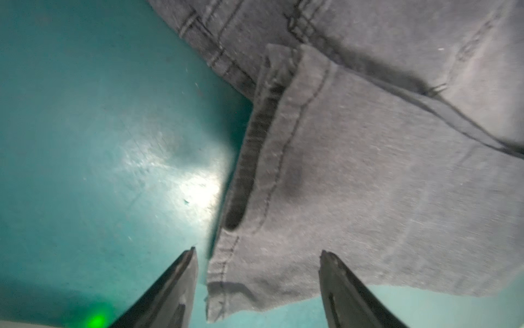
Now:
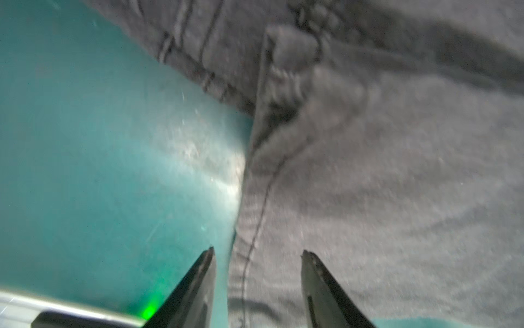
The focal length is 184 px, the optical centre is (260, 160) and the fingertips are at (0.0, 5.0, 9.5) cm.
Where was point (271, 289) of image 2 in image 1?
[248, 271]
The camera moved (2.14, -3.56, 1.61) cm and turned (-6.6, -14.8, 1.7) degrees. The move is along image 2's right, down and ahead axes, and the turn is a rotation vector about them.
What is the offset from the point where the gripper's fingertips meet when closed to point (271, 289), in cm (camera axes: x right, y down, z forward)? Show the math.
Match in image 1: (248, 271)
Lens distortion: small
With the camera's turn undone = (248, 271) rotated by (6.6, 14.8, -1.7) degrees = (298, 245)
Disparity in y = 245 − 289 = -44 px
Pixels from centre = 245 − 160 = 85 px
Depth = (focal length × move down − pixels from centre × move ahead) / disparity = (184 × (-3.56) − 85 × 1.61) / (-44) = (-655.04 − 136.85) / (-44) = -791.89 / (-44) = 18.0 cm
Right of the camera ≈ 1.0 cm
Down from the camera ≈ 11.8 cm
From the fingertips = (right, down, depth) − fingertips = (1.0, 11.8, 18.0) − (0.0, 5.0, 9.5) = (1.0, 6.8, 8.5) cm
Would the fingertips close on that exact spot? no
